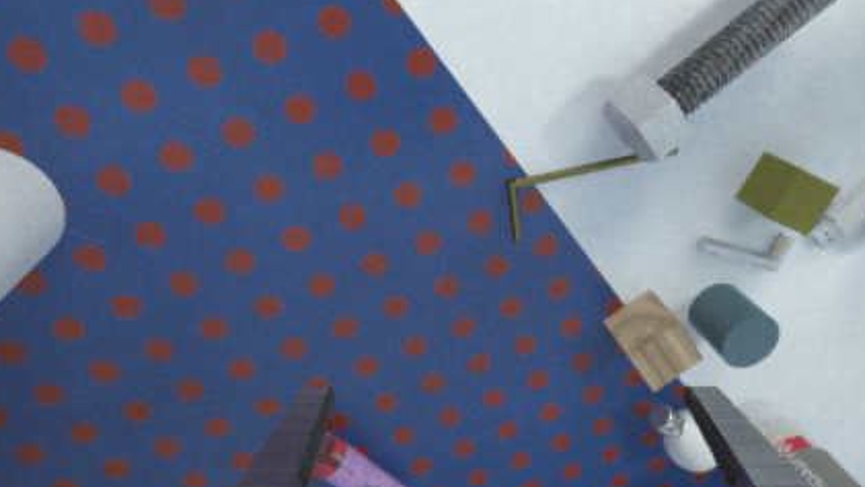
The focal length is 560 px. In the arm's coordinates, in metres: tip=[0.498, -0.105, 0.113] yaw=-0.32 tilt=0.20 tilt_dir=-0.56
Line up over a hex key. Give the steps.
Hex key: at (555, 177)
Spot straight below the gripper: (436, 199)
Offset right in the image ≈ 0.052 m
Offset up in the image ≈ 0.008 m
Image right, in the arm's axes = (cos(yaw), sin(yaw)) = (cos(-0.32), sin(-0.32)) = (0.949, -0.315)
Image up, in the arm's axes = (-sin(yaw), cos(yaw)) = (0.315, 0.949)
Move = offset right × image right + offset up × image up = 0.052 × (0.949, -0.315) + 0.008 × (0.315, 0.949) = (0.052, -0.009) m
Target = tip + move = (0.498, -0.105) + (0.052, -0.009) = (0.550, -0.114) m
Length of the move = √(0.052² + (-0.009)²) = 0.053 m
Already lined up (within 0.02 m)? 0.053 ≥ 0.02, so no
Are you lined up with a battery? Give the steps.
Battery: at (362, 479)
Spot straight below the gripper: (436, 199)
Offset right in the image ≈ -0.043 m
Offset up in the image ≈ -0.137 m
Image right, in the arm's axes = (cos(yaw), sin(yaw)) = (cos(-0.32), sin(-0.32)) = (0.949, -0.315)
Image up, in the arm's axes = (-sin(yaw), cos(yaw)) = (0.315, 0.949)
Move = offset right × image right + offset up × image up = -0.043 × (0.949, -0.315) + (-0.137) × (0.315, 0.949) = (-0.084, -0.116) m
Target = tip + move = (0.498, -0.105) + (-0.084, -0.116) = (0.414, -0.221) m
Length of the move = √((-0.084)² + (-0.116)²) = 0.143 m
Lined up (within 0.02 m)? 0.143 ≥ 0.02, so no
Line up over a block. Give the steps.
Block: at (654, 340)
Spot straight below the gripper: (436, 199)
Offset right in the image ≈ 0.095 m
Offset up in the image ≈ -0.068 m
Image right, in the arm's axes = (cos(yaw), sin(yaw)) = (cos(-0.32), sin(-0.32)) = (0.949, -0.315)
Image up, in the arm's axes = (-sin(yaw), cos(yaw)) = (0.315, 0.949)
Move = offset right × image right + offset up × image up = 0.095 × (0.949, -0.315) + (-0.068) × (0.315, 0.949) = (0.069, -0.094) m
Target = tip + move = (0.498, -0.105) + (0.069, -0.094) = (0.567, -0.199) m
Length of the move = √(0.069² + (-0.094)²) = 0.117 m
Already lined up (within 0.02 m)? 0.117 ≥ 0.02, so no
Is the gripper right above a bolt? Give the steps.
Bolt: at (718, 62)
Spot straight below the gripper: (436, 199)
Offset right in the image ≈ 0.108 m
Offset up in the image ≈ 0.058 m
Image right, in the arm's axes = (cos(yaw), sin(yaw)) = (cos(-0.32), sin(-0.32)) = (0.949, -0.315)
Image up, in the arm's axes = (-sin(yaw), cos(yaw)) = (0.315, 0.949)
Move = offset right × image right + offset up × image up = 0.108 × (0.949, -0.315) + 0.058 × (0.315, 0.949) = (0.121, 0.021) m
Target = tip + move = (0.498, -0.105) + (0.121, 0.021) = (0.619, -0.084) m
Length of the move = √(0.121² + 0.021²) = 0.123 m
Lined up (within 0.02 m)? 0.123 ≥ 0.02, so no
